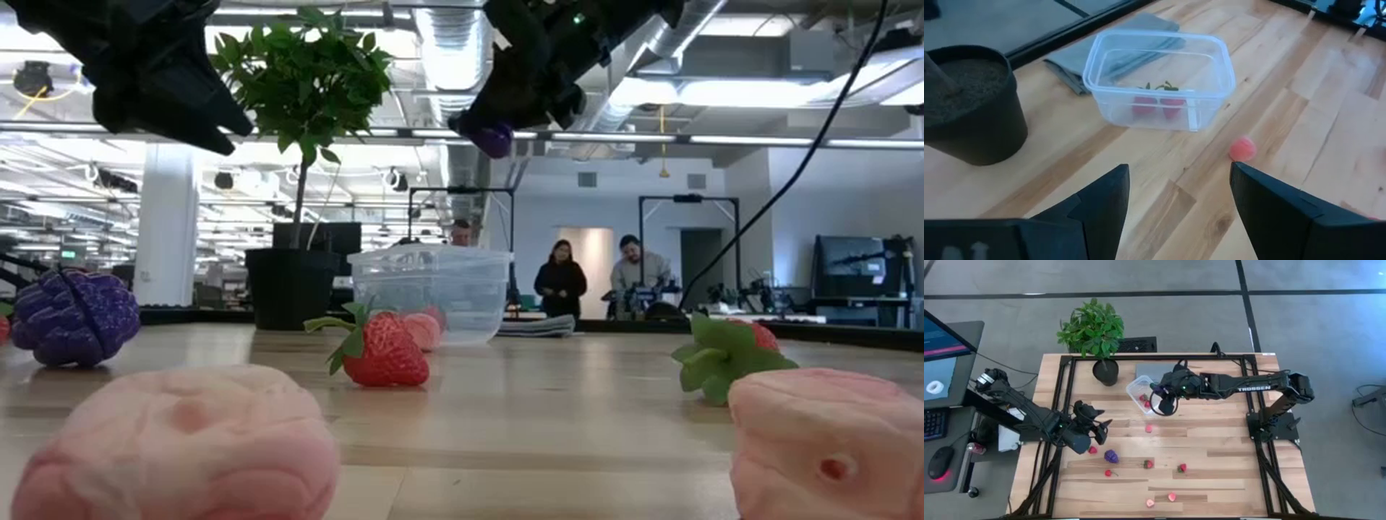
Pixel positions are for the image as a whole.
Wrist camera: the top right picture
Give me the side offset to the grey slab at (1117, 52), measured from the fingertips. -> left 0.069 m
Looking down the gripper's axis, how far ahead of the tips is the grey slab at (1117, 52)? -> 0.265 m
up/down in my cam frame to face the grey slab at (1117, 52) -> up
